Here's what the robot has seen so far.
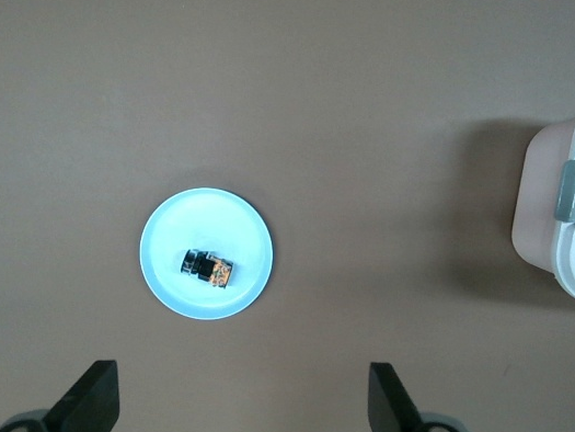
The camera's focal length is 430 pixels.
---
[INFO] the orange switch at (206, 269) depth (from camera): 57.6 cm
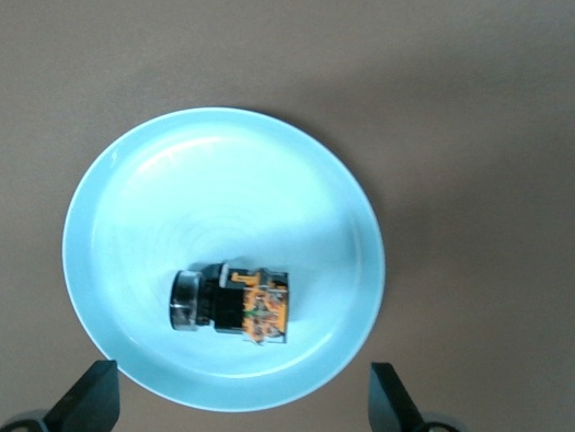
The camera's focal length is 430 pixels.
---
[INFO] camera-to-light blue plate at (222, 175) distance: 24.3 cm
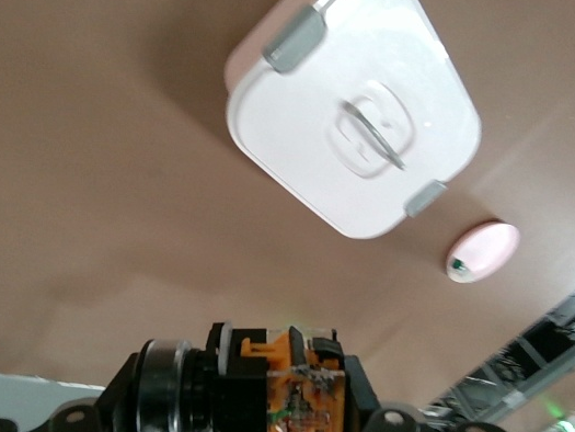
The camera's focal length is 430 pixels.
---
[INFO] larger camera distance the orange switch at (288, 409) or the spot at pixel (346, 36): the spot at pixel (346, 36)
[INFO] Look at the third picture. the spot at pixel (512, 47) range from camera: 70.3 cm
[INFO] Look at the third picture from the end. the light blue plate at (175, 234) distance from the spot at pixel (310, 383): 29.6 cm
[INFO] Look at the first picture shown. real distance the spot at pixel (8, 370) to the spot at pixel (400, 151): 66.0 cm
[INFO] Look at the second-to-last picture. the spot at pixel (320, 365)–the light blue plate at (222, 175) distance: 13.0 cm
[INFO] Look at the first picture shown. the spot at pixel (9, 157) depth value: 58.6 cm
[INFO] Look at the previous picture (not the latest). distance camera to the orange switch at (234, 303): 23.2 cm
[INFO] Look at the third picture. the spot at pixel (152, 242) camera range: 69.7 cm
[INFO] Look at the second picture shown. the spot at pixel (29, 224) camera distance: 25.9 cm
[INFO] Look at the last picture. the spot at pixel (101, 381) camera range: 86.6 cm
